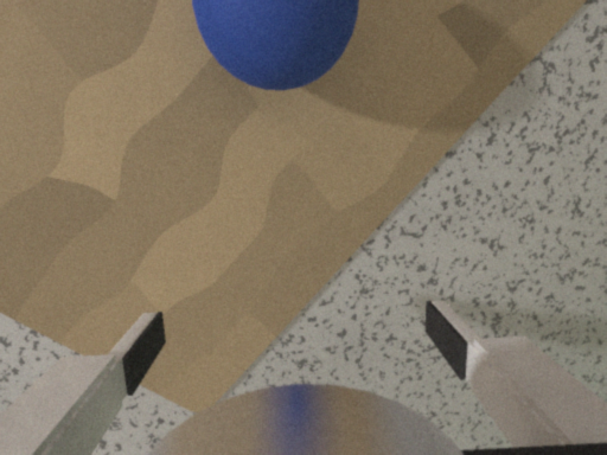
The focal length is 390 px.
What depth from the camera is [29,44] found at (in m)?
0.172

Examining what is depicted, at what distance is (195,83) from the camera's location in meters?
0.191

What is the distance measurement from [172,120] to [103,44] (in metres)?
0.043

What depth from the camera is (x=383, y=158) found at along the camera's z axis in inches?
8.78

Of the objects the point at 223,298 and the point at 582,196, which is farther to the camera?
the point at 582,196

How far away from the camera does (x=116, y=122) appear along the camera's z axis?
0.189 metres

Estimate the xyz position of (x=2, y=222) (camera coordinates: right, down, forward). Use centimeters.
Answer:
(-15.0, -0.3, 19.3)

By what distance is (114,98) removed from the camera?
186 mm

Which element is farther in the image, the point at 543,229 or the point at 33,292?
the point at 543,229

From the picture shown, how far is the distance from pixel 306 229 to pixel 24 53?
0.521ft

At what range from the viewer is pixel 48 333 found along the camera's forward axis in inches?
8.46

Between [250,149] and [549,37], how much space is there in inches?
7.18

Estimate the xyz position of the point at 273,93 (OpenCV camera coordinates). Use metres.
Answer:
(-0.016, -0.070, 0.200)

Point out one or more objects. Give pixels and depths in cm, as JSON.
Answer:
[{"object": "ball", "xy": [276, 38], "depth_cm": 13.5}]

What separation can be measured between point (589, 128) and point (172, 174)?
259mm

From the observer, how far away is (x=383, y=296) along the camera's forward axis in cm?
25.6

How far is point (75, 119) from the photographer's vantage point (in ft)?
0.608

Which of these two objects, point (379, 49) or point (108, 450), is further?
point (108, 450)
